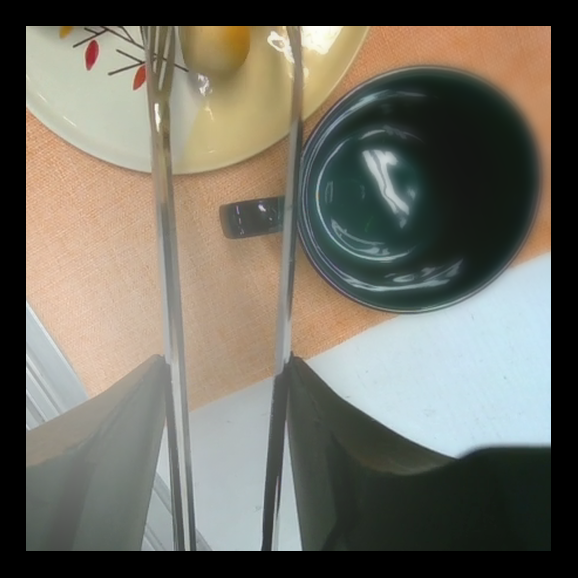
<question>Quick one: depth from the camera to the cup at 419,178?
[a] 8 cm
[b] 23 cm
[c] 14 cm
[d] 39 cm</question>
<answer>b</answer>
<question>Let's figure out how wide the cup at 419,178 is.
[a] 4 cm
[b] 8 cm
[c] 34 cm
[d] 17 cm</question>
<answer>b</answer>
